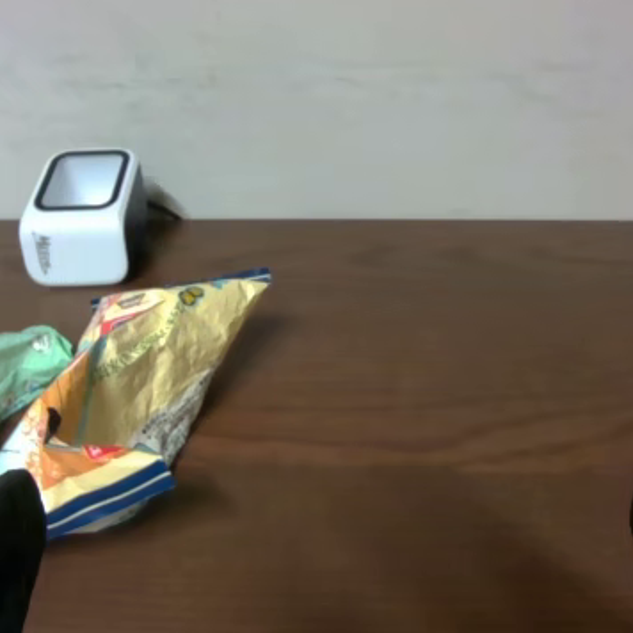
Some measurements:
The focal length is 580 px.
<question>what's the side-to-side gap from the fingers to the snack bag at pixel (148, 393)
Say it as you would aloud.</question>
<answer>left: ten centimetres</answer>
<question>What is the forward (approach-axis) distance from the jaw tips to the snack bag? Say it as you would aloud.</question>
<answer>twenty centimetres</answer>
